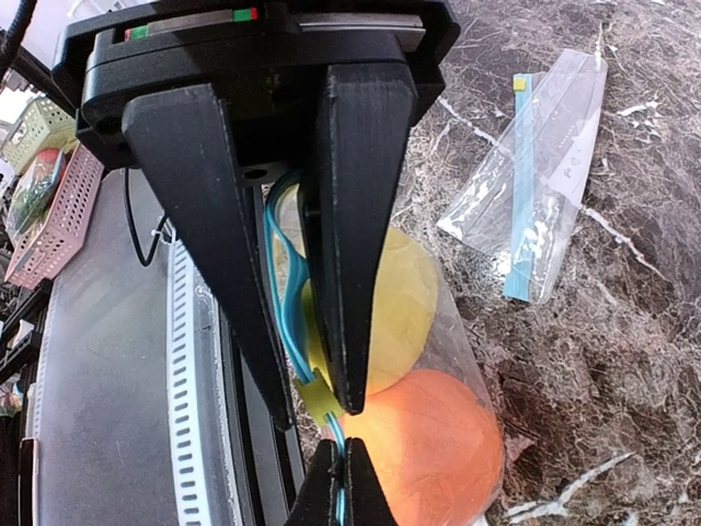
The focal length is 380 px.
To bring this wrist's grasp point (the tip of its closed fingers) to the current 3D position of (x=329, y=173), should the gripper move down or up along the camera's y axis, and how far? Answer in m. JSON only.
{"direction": "up", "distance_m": 0.070}

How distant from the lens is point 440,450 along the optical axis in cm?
11.9

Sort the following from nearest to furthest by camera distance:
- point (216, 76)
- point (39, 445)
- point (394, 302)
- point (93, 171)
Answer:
point (216, 76) < point (394, 302) < point (39, 445) < point (93, 171)

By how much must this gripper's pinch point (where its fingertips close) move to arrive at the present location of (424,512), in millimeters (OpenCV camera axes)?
(29, 36, 17)

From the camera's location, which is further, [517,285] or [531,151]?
[531,151]

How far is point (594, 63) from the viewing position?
8.73 inches

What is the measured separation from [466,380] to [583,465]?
0.260 ft

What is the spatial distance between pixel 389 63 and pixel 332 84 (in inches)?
0.57

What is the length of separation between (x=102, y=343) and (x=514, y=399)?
1.410 feet

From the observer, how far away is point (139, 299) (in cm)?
37.6

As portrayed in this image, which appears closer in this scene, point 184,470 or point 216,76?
point 216,76

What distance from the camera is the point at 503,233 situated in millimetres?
216

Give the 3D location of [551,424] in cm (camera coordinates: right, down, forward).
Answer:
(10.8, 8.2, 15.9)

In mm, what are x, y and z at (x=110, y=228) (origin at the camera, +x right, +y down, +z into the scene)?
(-358, -55, 508)

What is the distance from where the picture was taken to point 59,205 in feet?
1.68

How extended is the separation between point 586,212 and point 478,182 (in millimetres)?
76

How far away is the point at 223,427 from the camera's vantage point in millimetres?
249

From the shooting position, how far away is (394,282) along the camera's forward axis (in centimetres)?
13.0

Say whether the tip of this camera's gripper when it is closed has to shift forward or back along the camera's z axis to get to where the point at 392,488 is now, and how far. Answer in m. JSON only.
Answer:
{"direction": "forward", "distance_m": 0.018}

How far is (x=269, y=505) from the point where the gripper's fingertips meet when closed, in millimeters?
163

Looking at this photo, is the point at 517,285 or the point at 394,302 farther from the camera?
the point at 517,285

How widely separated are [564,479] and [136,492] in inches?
13.08

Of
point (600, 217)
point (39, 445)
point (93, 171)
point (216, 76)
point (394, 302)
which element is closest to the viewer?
point (216, 76)

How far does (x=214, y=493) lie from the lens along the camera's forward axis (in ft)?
0.75

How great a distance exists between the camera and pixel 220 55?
2.44 inches

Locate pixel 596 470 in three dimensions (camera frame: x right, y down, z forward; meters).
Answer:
(0.127, 0.102, 0.136)

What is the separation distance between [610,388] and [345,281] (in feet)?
0.55
